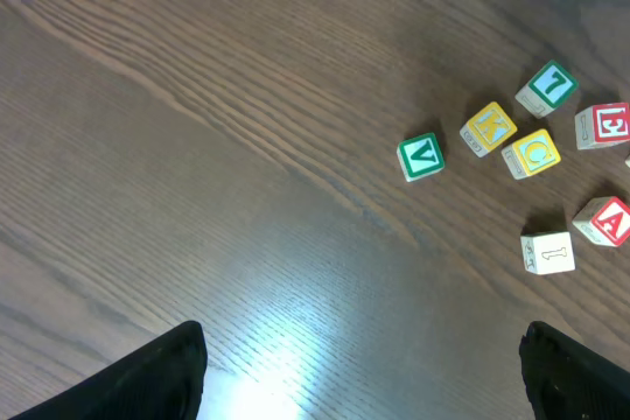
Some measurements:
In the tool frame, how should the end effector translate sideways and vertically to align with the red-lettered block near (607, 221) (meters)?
It's 0.194 m right and 0.065 m down.
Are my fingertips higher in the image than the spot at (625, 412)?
Yes.
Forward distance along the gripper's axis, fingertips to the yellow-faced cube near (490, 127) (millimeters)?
Approx. 230 mm.
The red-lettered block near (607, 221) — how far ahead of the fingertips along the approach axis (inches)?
The red-lettered block near (607, 221) is 7.5 in ahead.
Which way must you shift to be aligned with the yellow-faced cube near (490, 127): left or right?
Right for the yellow-faced cube near (490, 127).
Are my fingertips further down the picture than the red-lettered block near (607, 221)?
Yes.
